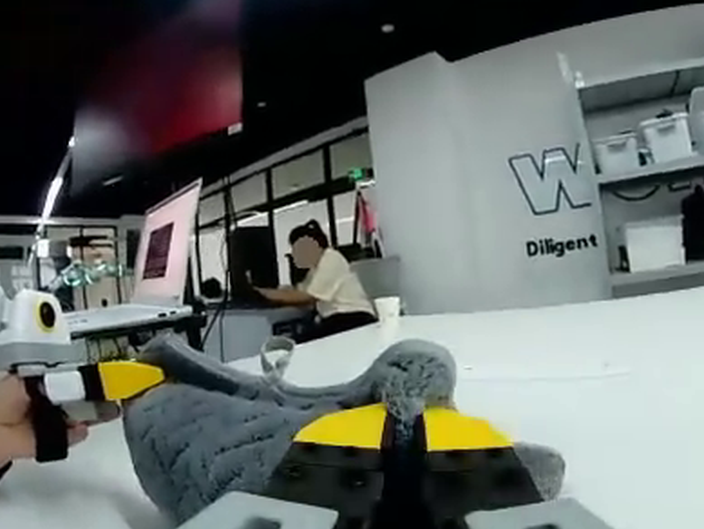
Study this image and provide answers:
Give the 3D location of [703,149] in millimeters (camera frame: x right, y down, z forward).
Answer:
(1852, -575, 1319)

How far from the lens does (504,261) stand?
2.646 m

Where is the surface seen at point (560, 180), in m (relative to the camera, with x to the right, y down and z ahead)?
(1.454, -0.576, 2.355)

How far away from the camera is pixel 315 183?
173.02 inches

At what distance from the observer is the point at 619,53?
1.937 meters

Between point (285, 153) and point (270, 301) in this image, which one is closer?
point (270, 301)

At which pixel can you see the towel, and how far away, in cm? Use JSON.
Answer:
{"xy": [227, 430], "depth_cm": 16.4}

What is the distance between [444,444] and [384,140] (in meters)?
3.070

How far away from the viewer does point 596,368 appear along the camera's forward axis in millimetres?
414

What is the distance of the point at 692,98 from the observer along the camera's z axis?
1.306m

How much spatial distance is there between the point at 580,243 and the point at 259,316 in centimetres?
217.7

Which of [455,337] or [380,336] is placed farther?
[380,336]

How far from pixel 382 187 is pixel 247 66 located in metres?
2.447

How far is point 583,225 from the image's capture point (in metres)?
2.285

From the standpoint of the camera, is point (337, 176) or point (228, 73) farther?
point (337, 176)

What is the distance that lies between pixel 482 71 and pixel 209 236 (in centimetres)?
440.4

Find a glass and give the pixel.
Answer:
(274, 355)

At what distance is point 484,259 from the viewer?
272.8cm

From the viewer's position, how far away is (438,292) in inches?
109.53
